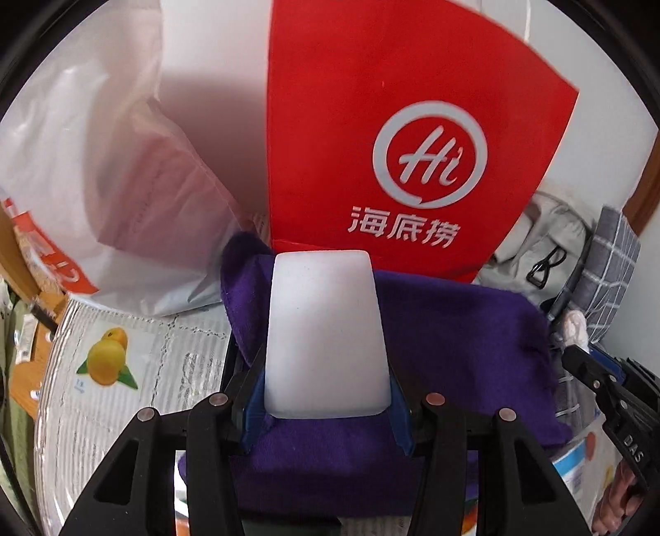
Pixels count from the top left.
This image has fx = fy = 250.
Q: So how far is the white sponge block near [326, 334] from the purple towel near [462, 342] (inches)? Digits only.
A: 8.0
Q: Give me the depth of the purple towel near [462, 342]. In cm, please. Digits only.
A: 23.9
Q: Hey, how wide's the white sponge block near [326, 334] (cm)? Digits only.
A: 4.8
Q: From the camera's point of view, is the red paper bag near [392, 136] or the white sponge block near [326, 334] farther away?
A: red paper bag
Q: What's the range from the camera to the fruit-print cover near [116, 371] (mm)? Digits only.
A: 171
